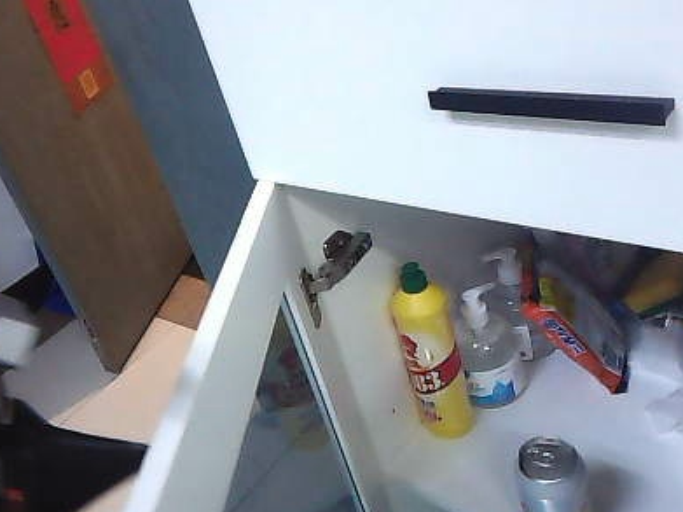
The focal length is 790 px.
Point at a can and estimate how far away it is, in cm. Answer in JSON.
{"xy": [551, 476], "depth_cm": 71.1}
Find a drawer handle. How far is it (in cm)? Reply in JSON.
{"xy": [493, 102], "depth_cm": 47.8}
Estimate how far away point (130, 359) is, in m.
2.144
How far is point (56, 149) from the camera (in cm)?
192.5
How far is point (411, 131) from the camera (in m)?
0.556
